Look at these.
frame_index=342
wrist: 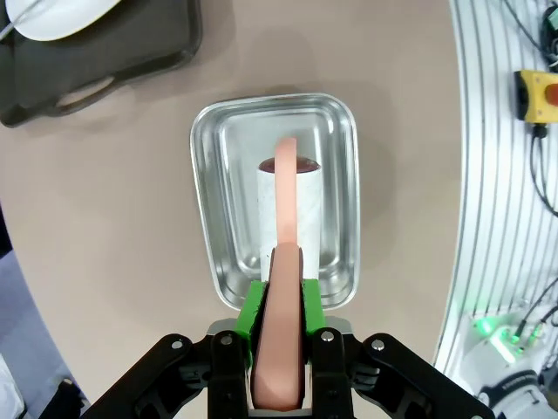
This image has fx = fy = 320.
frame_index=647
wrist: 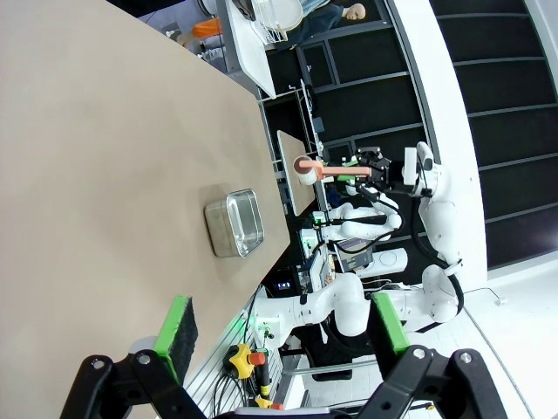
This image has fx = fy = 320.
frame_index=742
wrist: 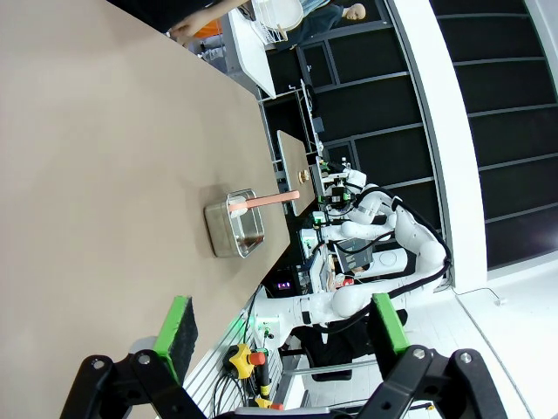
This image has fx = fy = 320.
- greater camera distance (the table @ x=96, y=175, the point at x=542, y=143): the point at x=542, y=143
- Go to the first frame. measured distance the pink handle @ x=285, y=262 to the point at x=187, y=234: 7.7 inches
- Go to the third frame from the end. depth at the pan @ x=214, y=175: 10.4 inches
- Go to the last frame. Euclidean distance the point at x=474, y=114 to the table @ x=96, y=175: 170.1 inches
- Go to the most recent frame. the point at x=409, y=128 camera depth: 147.2 inches
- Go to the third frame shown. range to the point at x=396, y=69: 142.2 inches
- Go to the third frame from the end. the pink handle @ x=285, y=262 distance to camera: 6.1 inches
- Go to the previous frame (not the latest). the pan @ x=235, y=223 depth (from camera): 23.9 inches
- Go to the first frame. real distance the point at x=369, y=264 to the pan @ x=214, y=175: 7.1 inches
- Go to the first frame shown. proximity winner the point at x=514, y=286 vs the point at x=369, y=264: the point at x=369, y=264
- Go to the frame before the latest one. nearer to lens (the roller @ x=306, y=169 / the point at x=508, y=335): the roller @ x=306, y=169
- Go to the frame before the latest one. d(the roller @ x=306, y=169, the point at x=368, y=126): 139.0 inches
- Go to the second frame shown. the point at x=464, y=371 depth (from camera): 3.2 inches
